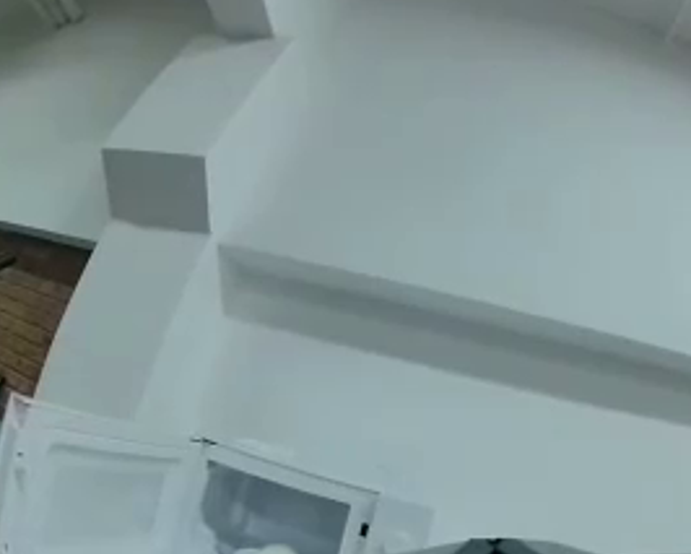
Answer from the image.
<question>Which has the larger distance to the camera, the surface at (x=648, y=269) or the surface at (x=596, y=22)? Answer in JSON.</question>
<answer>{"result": "surface at (x=596, y=22)"}</answer>
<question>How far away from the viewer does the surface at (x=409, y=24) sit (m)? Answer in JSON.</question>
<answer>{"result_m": 1.52}</answer>
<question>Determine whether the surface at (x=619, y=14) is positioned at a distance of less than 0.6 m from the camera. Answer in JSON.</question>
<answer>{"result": false}</answer>
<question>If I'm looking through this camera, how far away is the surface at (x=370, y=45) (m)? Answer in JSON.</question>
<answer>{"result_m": 1.47}</answer>
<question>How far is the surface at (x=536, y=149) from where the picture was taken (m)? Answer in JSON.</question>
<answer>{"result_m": 1.09}</answer>
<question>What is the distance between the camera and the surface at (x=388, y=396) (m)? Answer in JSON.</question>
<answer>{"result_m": 0.99}</answer>
